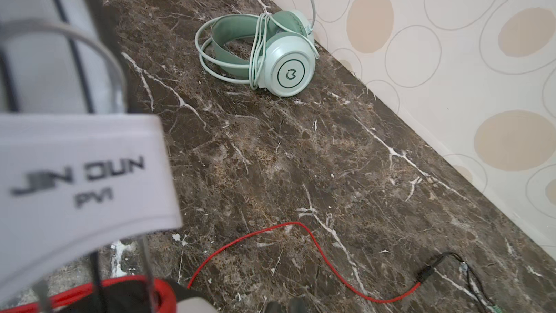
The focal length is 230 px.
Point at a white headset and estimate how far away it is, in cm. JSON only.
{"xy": [278, 69], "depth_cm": 39.4}
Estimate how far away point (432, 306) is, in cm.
33.1
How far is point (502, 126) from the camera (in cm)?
40.0
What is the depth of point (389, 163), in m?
0.44
